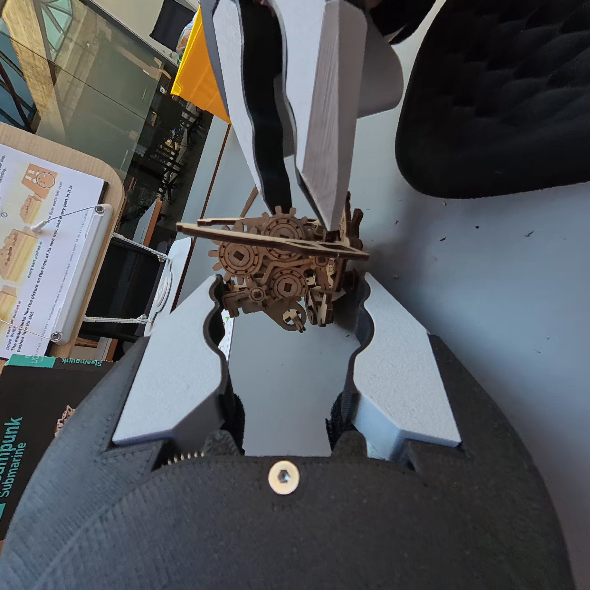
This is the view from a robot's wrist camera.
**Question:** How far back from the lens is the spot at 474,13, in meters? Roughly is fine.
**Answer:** The camera is 0.12 meters from the spot at 474,13.

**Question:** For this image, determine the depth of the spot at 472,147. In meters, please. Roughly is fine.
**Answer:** I'd say 0.11 meters.

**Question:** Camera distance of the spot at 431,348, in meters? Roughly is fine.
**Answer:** Maybe 0.08 meters.

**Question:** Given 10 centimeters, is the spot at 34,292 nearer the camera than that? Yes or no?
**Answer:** no

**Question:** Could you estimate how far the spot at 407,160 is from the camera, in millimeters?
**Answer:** Roughly 134 millimeters from the viewpoint.

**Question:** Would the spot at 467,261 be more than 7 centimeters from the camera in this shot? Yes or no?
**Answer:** yes

